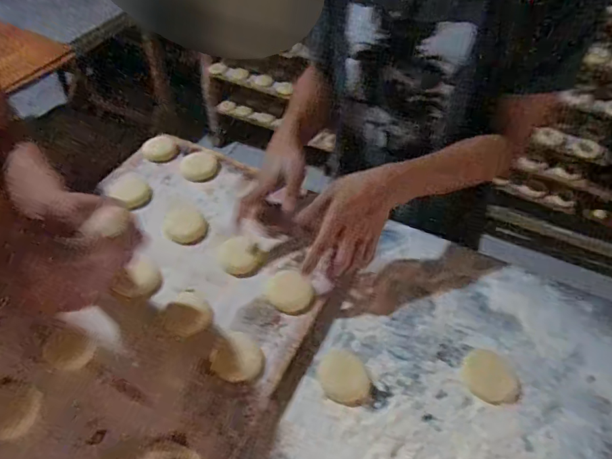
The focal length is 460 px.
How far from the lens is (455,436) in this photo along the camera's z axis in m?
0.545

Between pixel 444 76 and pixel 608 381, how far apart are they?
1.488 feet

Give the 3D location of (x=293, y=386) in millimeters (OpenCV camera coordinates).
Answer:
(-16, 192, 574)

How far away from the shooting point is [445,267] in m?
0.689

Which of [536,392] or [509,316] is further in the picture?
[509,316]

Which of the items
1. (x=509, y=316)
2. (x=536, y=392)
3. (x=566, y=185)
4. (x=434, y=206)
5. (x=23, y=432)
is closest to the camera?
(x=23, y=432)

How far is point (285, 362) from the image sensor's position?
57.9 cm

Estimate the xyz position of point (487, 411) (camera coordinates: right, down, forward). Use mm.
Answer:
(214, 215, 567)

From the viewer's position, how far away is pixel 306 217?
638 mm

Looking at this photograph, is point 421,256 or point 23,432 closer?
point 23,432

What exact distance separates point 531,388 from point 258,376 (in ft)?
1.099

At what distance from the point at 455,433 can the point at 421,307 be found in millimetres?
167

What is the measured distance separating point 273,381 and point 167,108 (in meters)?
1.731

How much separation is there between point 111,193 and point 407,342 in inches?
19.90

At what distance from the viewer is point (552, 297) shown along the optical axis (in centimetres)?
68.0

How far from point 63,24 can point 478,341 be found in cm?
121.1

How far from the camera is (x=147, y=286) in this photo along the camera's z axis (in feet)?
2.015

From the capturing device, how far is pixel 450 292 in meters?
0.667

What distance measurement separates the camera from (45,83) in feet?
4.056

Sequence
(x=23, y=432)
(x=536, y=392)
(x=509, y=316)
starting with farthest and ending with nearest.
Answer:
(x=509, y=316)
(x=536, y=392)
(x=23, y=432)

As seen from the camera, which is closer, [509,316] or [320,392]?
[320,392]

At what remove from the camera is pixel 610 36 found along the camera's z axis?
134.0 centimetres

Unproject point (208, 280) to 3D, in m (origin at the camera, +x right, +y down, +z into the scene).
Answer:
(-0.140, 0.073, 0.661)
